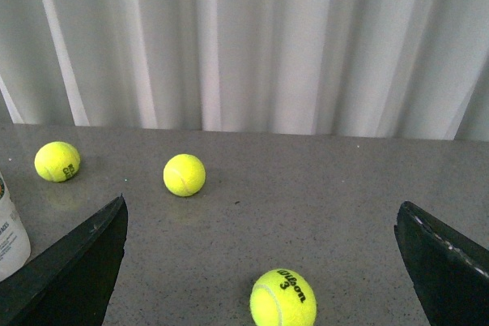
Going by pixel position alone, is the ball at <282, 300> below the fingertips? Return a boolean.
True.
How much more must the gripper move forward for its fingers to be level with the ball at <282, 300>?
Roughly 110 millimeters.
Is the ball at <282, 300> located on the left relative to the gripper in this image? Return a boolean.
False
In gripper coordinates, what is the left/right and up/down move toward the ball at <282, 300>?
Right 42 millimeters and down 218 millimeters.
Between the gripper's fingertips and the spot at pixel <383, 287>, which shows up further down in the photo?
The spot at pixel <383, 287>.
